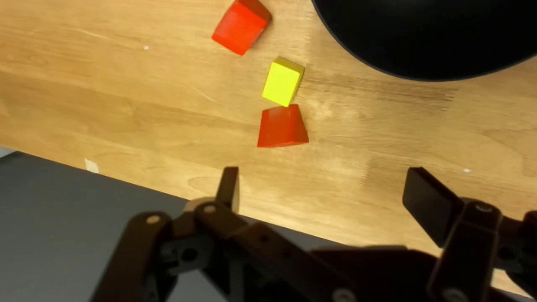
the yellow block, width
Best guess: 3cm.
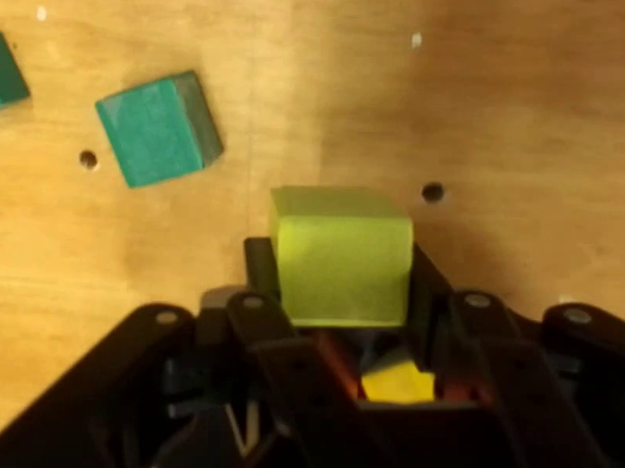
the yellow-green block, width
Best guess: 4cm.
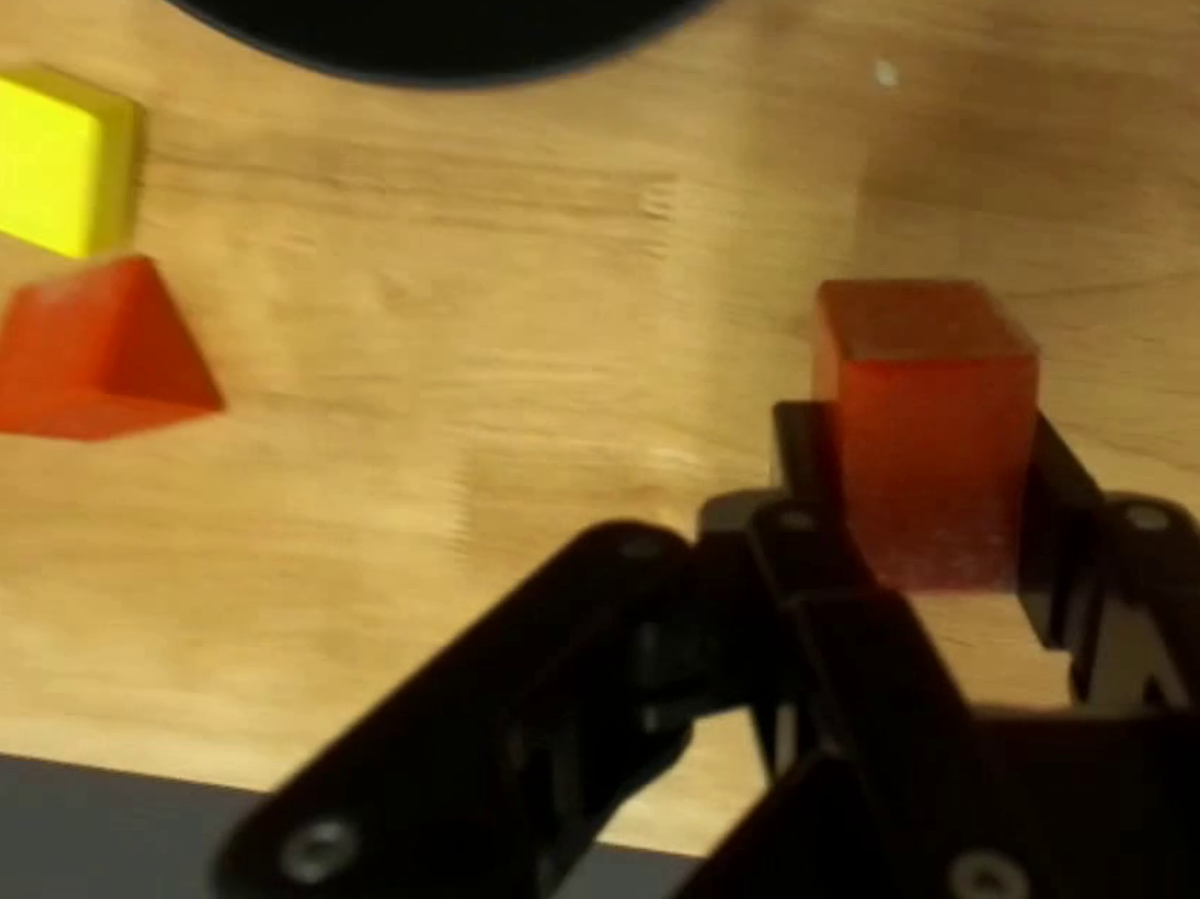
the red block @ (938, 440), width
Best guess: 3cm.
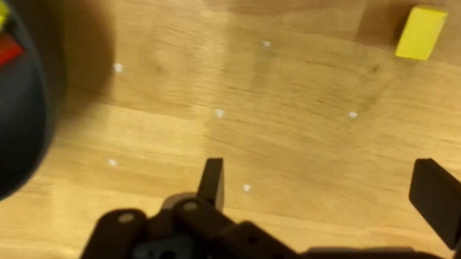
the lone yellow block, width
Best guess: 2cm.
